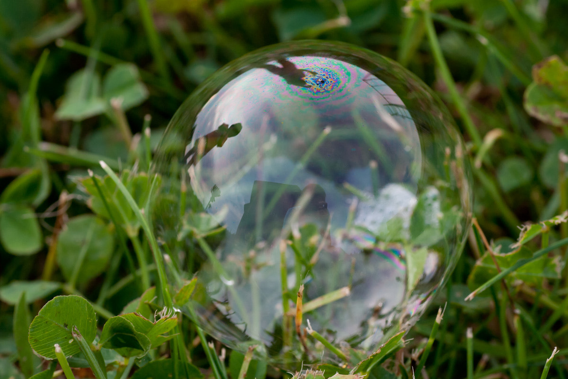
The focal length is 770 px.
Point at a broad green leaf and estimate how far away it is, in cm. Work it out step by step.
Location: (520, 274)
Edges: (469, 273), (562, 265)
Apparent span = sqrt((562 - 469)**2 + (273 - 265)**2) = 93 px
Real span ~ 2.1 cm
Depth = focal length * real span / apparent span = 770 * 2.1 / 93 = 17.4 cm
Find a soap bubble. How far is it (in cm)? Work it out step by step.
Location: (310, 200)
Edges: (256, 352), (367, 50)
Apparent span = sqrt((367 - 256)**2 + (352 - 50)**2) = 322 px
Real span ~ 7.1 cm
Depth = focal length * real span / apparent span = 770 * 7.1 / 322 = 17.0 cm
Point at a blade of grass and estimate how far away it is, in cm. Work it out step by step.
Location: (147, 232)
Edges: (102, 161), (171, 307)
Apparent span = sqrt((171 - 102)**2 + (307 - 161)**2) = 161 px
Real span ~ 3.4 cm
Depth = focal length * real span / apparent span = 770 * 3.4 / 161 = 16.3 cm
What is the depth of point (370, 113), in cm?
16.9
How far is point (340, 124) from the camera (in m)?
0.170
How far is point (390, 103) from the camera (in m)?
0.169
